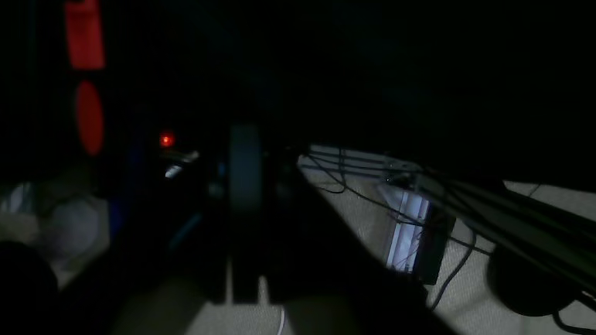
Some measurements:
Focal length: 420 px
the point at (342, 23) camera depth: 0.151 m.
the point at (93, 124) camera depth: 0.121 m.
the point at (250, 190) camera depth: 0.098 m.
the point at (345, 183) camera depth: 0.986 m.
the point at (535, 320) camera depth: 1.145 m.
